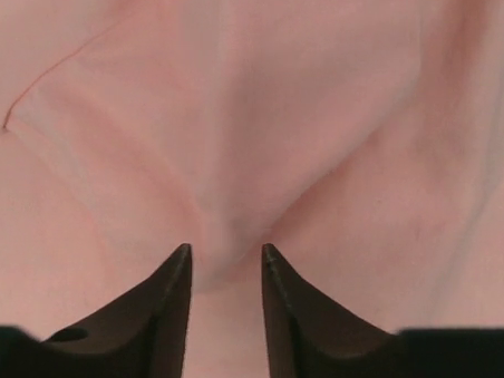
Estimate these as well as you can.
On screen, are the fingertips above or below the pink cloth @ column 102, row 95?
below
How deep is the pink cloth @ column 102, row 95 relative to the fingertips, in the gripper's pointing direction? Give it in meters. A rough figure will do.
0.09
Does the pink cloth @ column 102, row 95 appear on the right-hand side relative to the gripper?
no
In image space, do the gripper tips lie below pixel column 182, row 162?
yes
